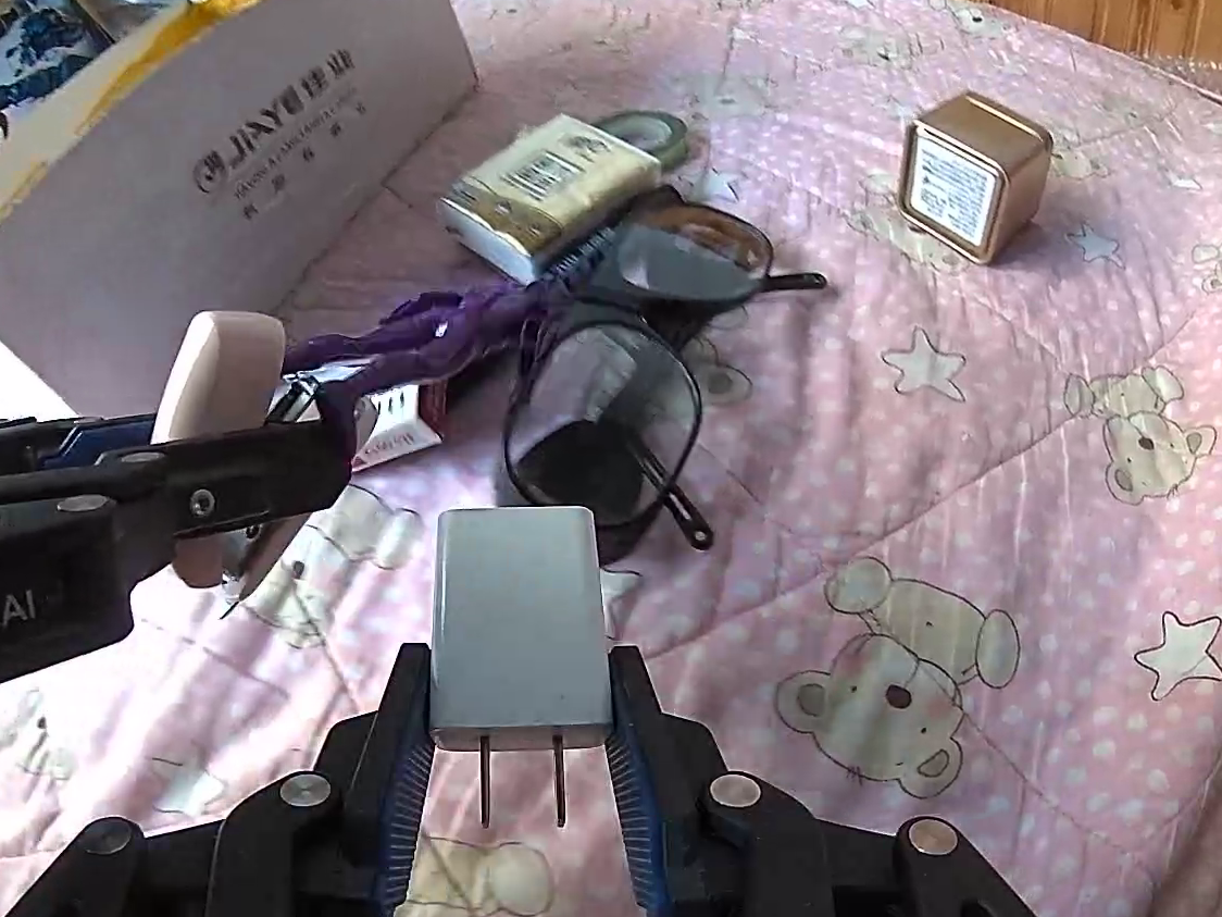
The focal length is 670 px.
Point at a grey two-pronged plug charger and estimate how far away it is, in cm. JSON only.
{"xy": [521, 619], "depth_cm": 11.4}
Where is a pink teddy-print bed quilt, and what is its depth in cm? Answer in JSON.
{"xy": [1008, 516], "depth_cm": 15.2}
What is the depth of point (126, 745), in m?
0.183
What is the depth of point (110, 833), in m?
0.065
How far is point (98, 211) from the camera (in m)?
0.190
